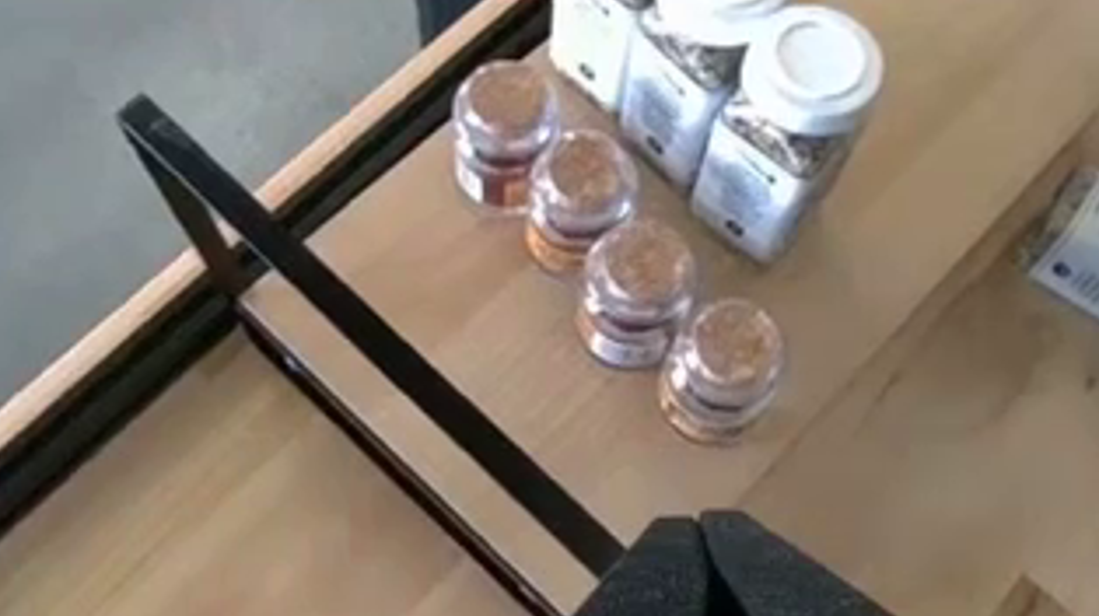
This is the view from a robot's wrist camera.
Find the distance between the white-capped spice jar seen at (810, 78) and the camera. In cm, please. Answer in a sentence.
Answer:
I'd estimate 37.2 cm.
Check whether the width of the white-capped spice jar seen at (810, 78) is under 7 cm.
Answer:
yes
